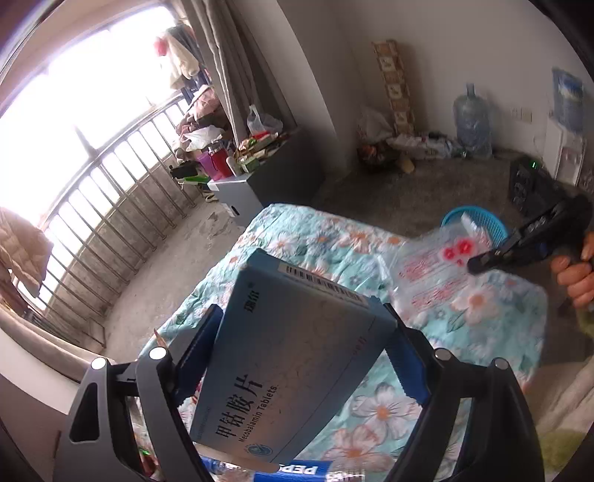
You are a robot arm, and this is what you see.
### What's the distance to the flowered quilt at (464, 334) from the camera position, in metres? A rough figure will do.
About 0.21 m from the camera.

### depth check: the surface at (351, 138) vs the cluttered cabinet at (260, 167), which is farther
That would be the surface at (351, 138).

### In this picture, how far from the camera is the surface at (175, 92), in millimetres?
1659 mm from the camera.

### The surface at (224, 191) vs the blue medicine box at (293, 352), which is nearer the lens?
That's the blue medicine box at (293, 352).

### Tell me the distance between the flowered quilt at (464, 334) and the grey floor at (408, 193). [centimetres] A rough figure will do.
It comes to 105 cm.

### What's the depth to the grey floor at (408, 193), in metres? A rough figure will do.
Maybe 1.10 m.

